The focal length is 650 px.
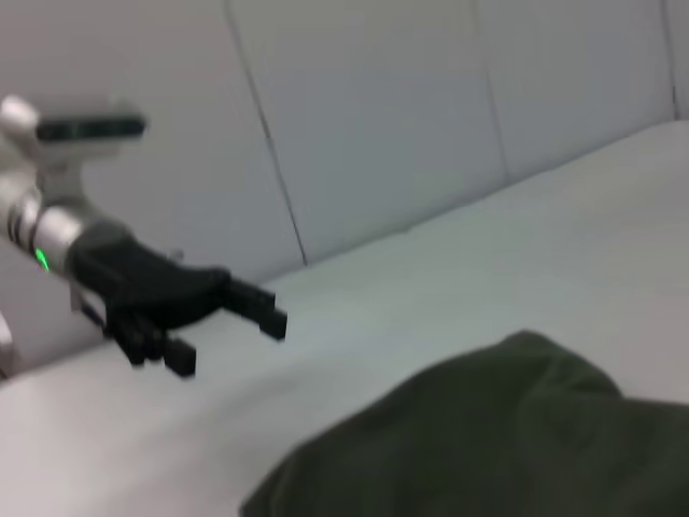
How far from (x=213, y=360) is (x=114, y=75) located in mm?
395

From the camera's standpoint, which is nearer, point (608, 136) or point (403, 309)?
point (403, 309)

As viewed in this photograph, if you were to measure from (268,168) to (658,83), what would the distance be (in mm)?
767

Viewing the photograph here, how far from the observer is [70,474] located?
1.782ft

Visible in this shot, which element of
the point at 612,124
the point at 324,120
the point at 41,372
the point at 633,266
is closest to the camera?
the point at 633,266

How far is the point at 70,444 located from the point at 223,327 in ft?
0.779

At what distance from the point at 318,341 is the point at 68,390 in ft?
0.933

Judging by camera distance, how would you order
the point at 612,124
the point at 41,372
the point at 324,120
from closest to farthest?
the point at 41,372
the point at 324,120
the point at 612,124

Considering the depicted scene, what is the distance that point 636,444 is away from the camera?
1.274ft

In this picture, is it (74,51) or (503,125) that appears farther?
(503,125)

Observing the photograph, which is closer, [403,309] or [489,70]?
[403,309]

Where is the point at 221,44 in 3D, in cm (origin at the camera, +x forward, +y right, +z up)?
(88.2, -17.4, 28.9)

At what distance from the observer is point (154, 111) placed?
0.862 metres

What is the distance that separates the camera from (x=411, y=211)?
3.441ft

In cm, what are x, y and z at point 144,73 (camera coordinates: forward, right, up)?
(84.8, -26.6, 24.0)

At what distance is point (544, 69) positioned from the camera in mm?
1109

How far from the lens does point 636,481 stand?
0.360 m

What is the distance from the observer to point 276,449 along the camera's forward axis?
1.631ft

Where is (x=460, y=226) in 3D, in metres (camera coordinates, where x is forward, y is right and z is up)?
(0.940, 0.158, 0.048)

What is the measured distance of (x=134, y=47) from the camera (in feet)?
2.747

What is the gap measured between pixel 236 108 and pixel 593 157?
0.614 meters

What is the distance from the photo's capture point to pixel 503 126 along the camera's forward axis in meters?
1.095

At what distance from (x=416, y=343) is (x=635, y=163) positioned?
23.82 inches
